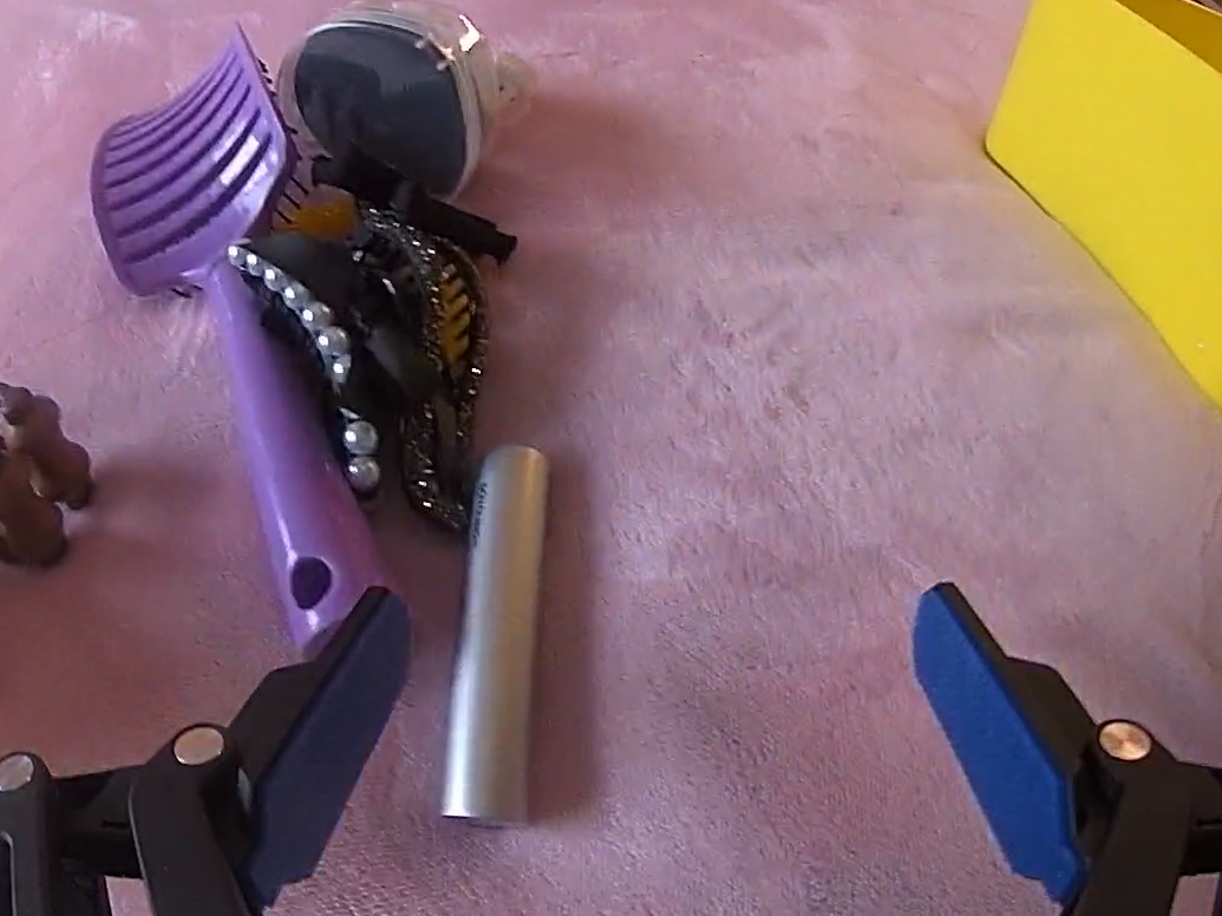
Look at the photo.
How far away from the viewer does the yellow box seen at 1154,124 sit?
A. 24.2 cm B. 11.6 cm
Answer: A
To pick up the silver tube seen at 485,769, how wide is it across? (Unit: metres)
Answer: 0.015 m
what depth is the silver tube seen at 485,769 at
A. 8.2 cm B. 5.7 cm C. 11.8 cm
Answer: C
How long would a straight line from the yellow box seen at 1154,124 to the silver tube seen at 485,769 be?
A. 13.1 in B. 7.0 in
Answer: A
